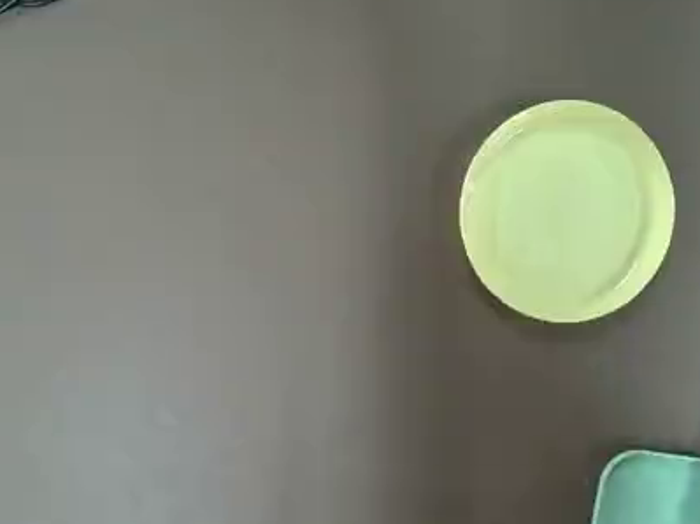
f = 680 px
1. the yellow plate, width
Report lengths in meters. Leave out the unit.
0.186
2. Give the depth of the yellow plate relative to the camera. Report lengths in meters. Leave out the unit.
0.587
